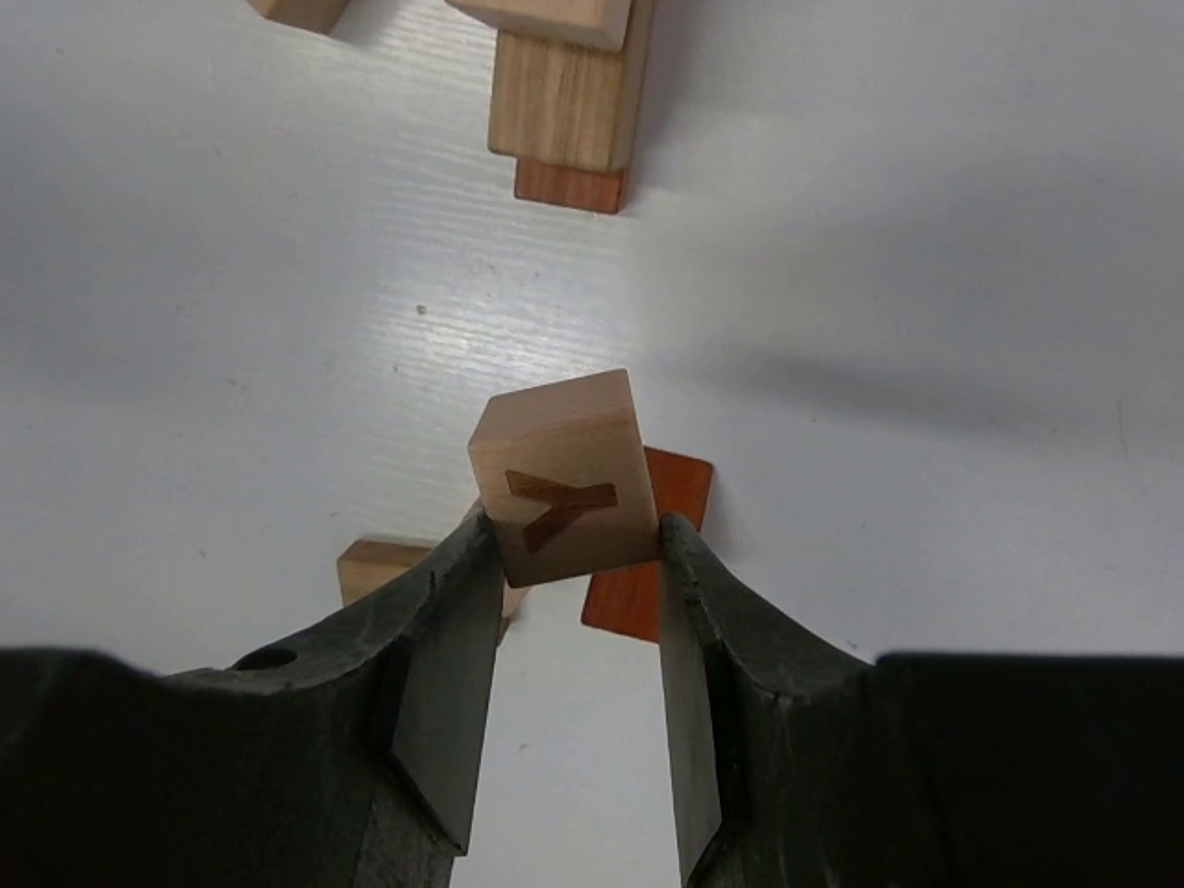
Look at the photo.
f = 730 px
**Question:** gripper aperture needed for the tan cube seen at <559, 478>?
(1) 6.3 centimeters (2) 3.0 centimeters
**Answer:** (2) 3.0 centimeters

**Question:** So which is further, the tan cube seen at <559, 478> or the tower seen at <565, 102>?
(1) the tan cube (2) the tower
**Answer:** (2) the tower

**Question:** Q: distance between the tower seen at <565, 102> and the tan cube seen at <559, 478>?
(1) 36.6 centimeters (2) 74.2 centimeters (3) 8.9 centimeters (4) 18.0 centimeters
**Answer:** (3) 8.9 centimeters

